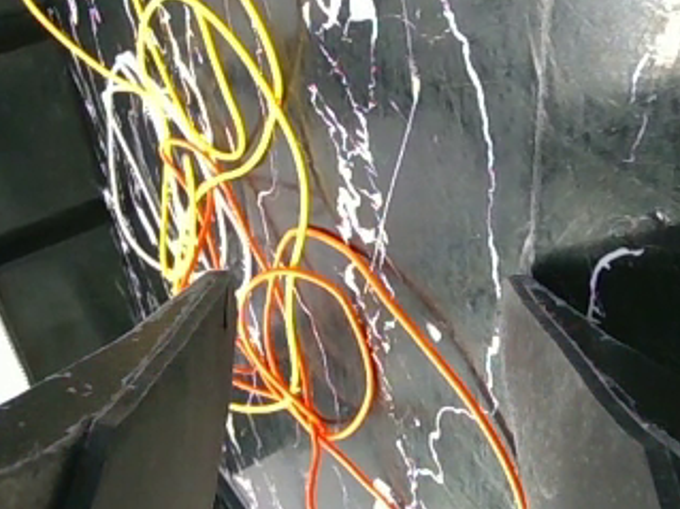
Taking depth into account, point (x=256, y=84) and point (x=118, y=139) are 7.9in apart.
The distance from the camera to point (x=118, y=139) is 15.8in.
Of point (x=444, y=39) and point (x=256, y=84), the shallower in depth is point (x=444, y=39).
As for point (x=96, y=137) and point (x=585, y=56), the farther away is point (x=96, y=137).
